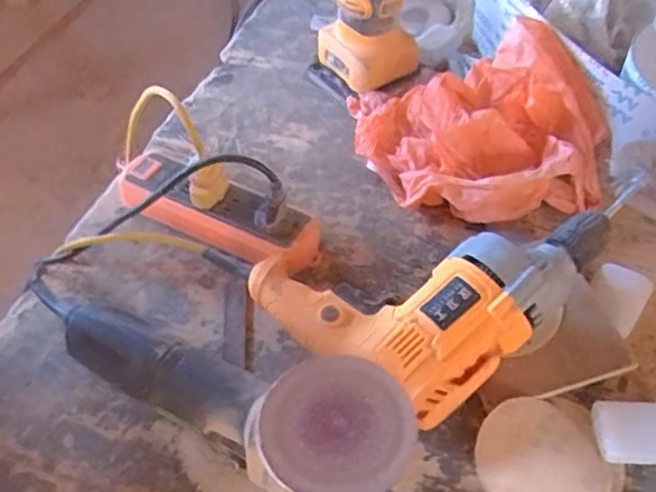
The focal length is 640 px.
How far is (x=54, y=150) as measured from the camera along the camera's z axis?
175.7 centimetres

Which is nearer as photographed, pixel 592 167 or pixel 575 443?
pixel 575 443

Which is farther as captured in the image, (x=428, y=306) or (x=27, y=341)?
(x=27, y=341)

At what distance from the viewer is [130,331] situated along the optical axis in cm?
48.3

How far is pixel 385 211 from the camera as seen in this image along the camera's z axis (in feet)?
2.072

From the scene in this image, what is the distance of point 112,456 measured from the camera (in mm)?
479

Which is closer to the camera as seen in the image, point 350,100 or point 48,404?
point 48,404

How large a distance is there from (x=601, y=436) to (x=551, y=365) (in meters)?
0.062

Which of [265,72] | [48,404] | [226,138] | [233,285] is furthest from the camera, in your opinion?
[265,72]

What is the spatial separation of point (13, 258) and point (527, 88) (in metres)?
1.368

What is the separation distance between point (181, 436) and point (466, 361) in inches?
8.69

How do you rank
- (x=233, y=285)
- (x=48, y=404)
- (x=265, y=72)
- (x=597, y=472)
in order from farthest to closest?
1. (x=265, y=72)
2. (x=233, y=285)
3. (x=48, y=404)
4. (x=597, y=472)

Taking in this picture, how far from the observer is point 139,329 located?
485mm

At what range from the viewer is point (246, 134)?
707mm

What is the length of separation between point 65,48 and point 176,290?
6.228 ft

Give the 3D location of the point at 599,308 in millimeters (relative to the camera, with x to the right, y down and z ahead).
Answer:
(226, 52, 533)

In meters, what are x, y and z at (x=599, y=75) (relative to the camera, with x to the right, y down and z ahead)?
(0.252, -0.158, 0.594)

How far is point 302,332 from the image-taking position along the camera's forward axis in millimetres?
508

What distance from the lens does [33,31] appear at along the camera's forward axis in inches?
84.40

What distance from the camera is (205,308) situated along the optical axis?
0.562 metres

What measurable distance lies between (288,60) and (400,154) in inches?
9.72

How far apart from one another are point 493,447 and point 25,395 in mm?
363

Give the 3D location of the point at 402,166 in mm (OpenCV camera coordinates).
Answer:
(74, -79, 632)
